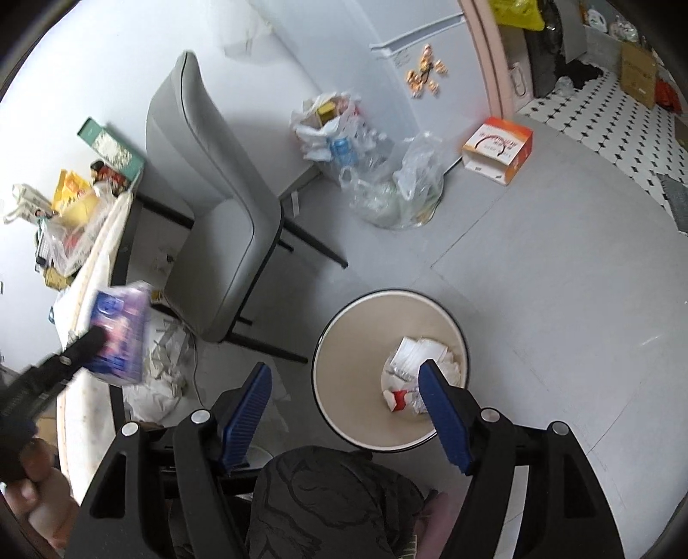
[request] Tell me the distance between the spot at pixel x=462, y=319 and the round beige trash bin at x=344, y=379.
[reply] approx. 43.9 cm
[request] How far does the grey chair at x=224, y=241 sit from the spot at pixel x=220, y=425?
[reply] approx. 67.9 cm
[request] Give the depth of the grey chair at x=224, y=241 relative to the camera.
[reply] approx. 65.6 cm
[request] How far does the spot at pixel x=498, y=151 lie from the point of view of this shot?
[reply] approx. 71.8 cm
